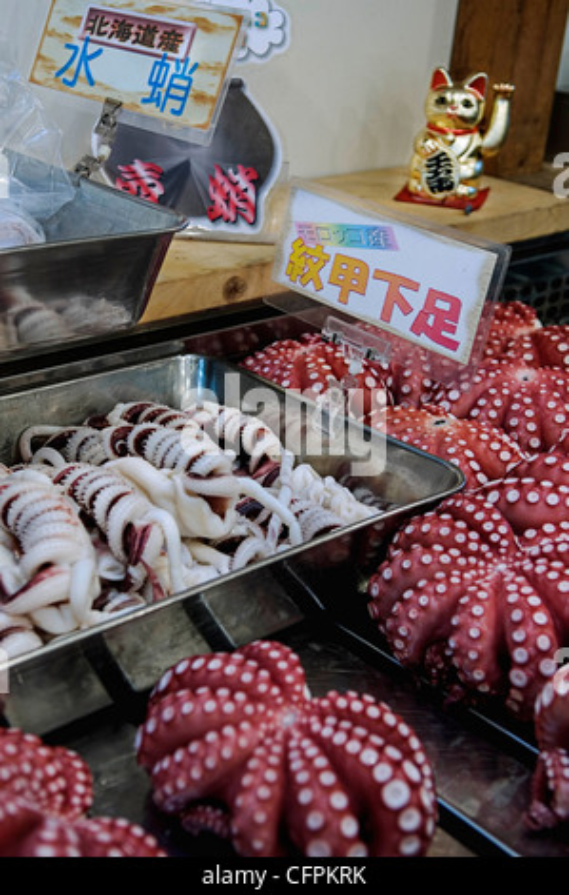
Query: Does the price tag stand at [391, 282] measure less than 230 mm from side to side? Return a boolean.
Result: True
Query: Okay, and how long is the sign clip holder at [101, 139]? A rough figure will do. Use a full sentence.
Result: Taking its longest dimension, the sign clip holder at [101, 139] measures about 63 mm.
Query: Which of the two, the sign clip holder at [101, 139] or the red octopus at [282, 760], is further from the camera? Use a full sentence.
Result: Between the sign clip holder at [101, 139] and the red octopus at [282, 760], the one lying at greater depth is the sign clip holder.
